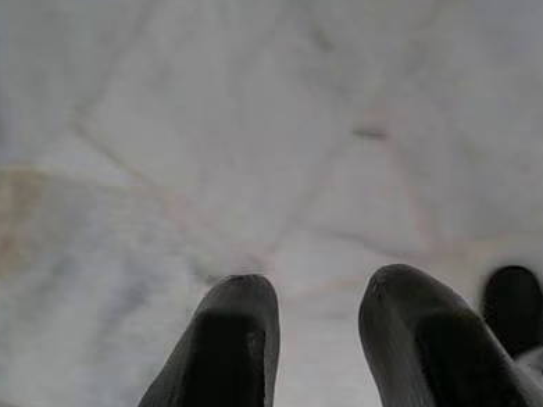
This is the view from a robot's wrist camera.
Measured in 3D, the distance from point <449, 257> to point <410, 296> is 58.8 cm.
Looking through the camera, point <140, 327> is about 75.2 cm away.
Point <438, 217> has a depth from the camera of 64.5 cm.
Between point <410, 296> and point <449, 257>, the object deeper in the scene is point <449, 257>.
